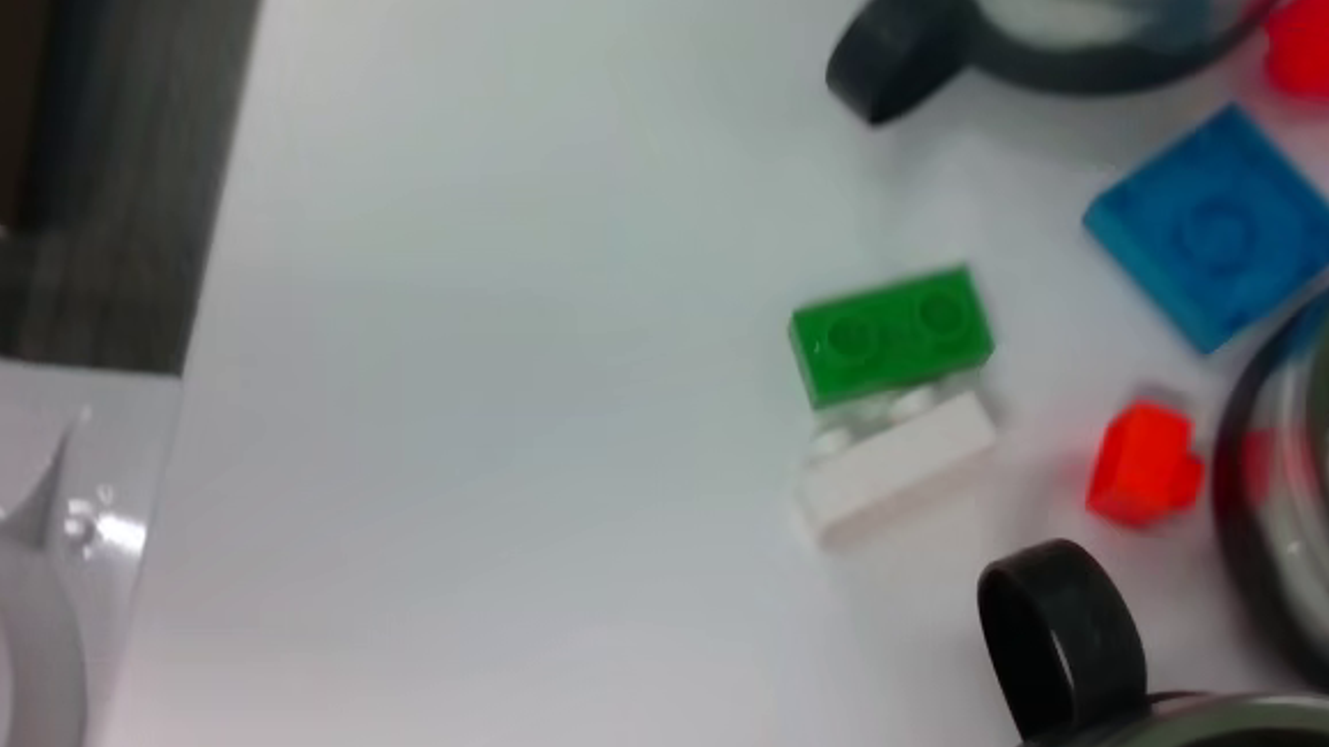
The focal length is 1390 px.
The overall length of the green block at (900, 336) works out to 3.3cm.
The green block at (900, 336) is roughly 1.7cm across.
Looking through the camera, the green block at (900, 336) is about 24.2cm away.
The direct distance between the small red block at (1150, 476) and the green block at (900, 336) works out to 4.6cm.
